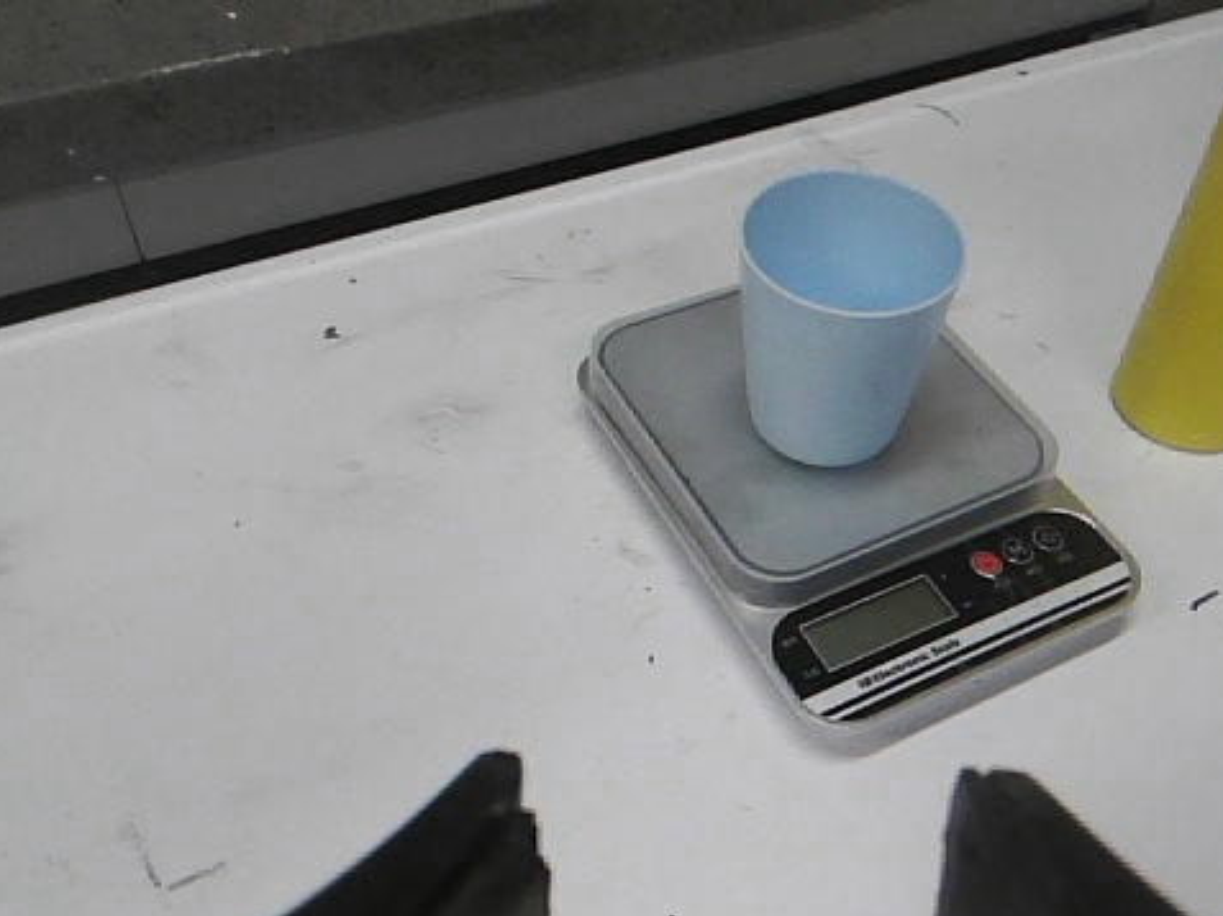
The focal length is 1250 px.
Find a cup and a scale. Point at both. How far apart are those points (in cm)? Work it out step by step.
Cup: at (855, 257), depth ≈ 45.1 cm
Scale: at (916, 578), depth ≈ 44.9 cm
Difference in the image plane ≈ 11.7 cm
Depth difference = 45.1 - 44.9 = 0.2 cm
Total distance = √(difference in the image plane² + depth difference²) = √(11.7² + 0.2²) = 11.7 cm
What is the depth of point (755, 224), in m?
0.418
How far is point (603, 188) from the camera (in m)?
0.623
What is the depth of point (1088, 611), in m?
0.447
